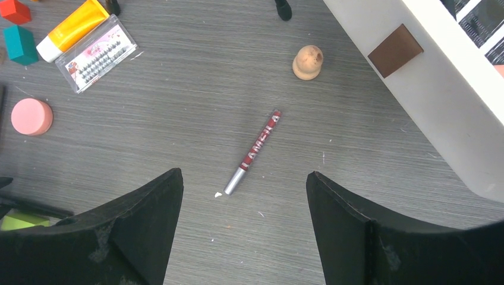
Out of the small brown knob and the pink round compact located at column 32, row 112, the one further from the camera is the pink round compact.
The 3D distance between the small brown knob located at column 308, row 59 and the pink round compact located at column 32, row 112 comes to 40 cm.
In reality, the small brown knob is 3 cm wide.
